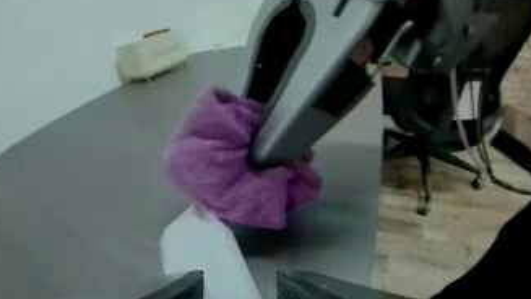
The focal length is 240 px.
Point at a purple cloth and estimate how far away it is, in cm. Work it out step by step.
Location: (205, 160)
Edges: (187, 114), (288, 215)
Span in pixels = √((288 - 187)² + (215 - 114)²) = 143 px
Physical span ≈ 8.0 cm
Depth = focal length · physical span / span in pixels = 240 · 8.0 / 143 = 13.4 cm
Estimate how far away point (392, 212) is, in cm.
100.6
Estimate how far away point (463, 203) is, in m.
0.937
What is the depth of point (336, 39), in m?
0.087
